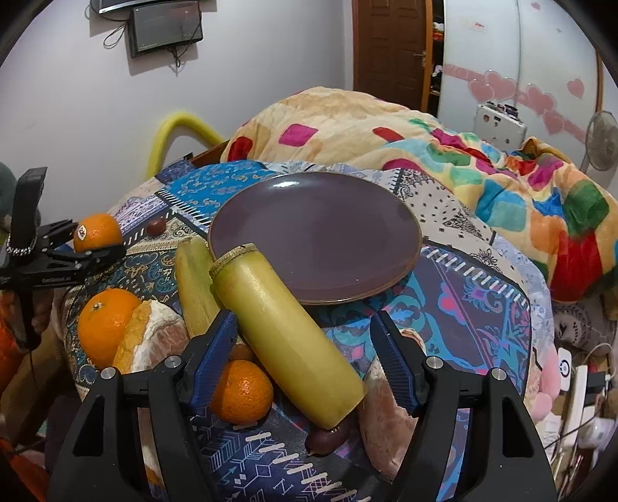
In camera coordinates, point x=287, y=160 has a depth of 20.6 inches.
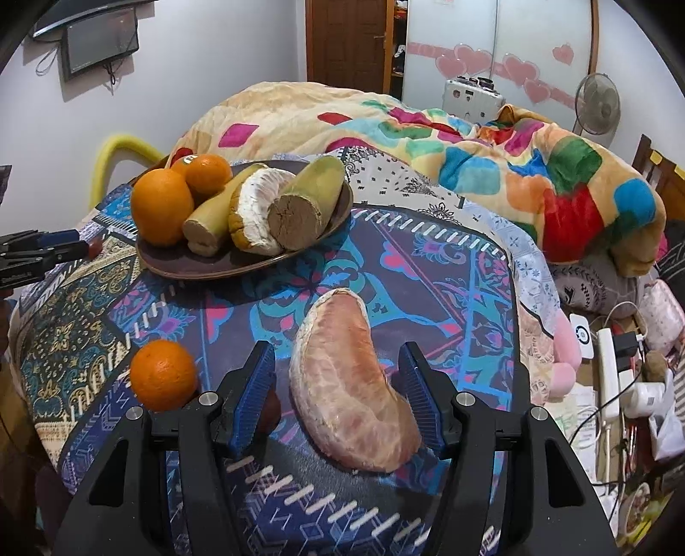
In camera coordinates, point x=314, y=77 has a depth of 81.0 inches.
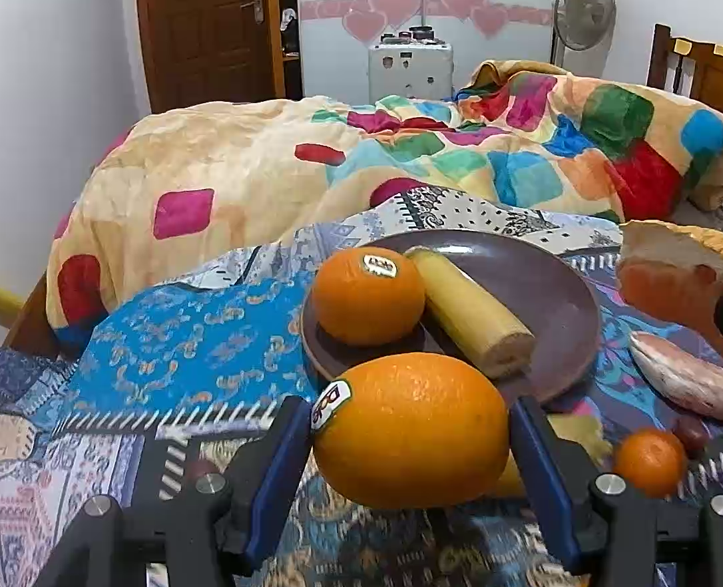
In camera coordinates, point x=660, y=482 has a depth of 5.2 inches.
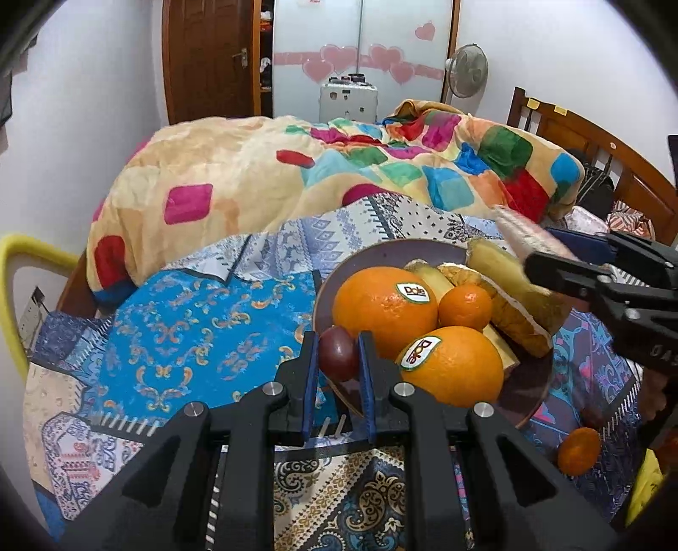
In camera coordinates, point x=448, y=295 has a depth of 5.5 inches.
